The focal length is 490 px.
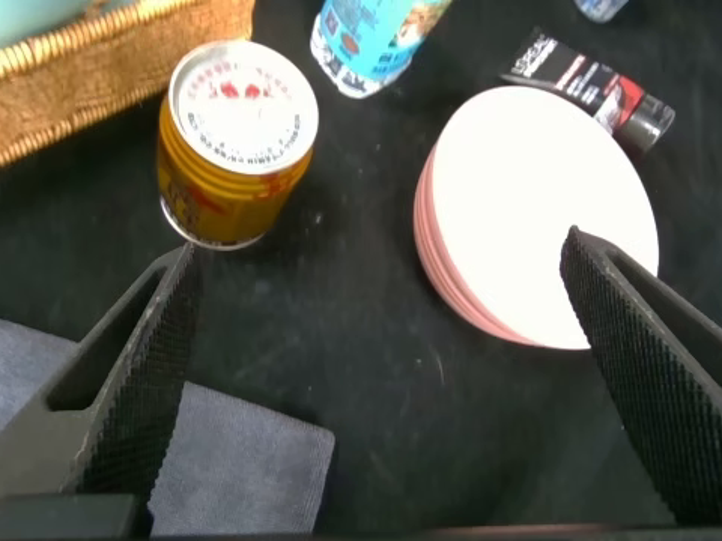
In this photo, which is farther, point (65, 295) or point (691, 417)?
point (65, 295)

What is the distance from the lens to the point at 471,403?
0.29 meters

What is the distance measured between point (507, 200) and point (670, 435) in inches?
7.73

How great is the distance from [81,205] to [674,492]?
0.26 metres

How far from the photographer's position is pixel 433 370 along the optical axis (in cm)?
28.8

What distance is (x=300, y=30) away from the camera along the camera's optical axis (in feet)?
1.03

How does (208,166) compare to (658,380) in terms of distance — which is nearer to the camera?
(658,380)

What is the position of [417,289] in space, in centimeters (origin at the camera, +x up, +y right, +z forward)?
(-1.1, 3.4, 29.9)

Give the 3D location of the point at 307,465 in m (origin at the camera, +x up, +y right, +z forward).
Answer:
(-0.092, -0.025, 0.228)

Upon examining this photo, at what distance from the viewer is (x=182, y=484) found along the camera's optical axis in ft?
0.67

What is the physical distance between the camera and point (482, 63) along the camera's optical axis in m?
0.37

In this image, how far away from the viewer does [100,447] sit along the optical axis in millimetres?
69

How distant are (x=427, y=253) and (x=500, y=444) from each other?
12.5 centimetres

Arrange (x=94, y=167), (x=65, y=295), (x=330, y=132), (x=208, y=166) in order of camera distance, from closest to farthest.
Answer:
(x=208, y=166) → (x=65, y=295) → (x=94, y=167) → (x=330, y=132)

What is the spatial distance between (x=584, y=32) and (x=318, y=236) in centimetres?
32.3

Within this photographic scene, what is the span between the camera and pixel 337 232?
11.38 inches

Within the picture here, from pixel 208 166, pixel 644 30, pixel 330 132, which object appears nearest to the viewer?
pixel 208 166

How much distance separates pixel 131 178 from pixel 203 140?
0.09 m

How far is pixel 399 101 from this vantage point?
330 mm

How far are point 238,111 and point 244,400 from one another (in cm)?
14.1

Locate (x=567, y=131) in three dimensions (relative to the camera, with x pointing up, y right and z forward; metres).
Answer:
(0.082, 0.121, 0.288)

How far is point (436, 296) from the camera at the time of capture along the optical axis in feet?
0.99

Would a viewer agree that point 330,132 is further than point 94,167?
Yes
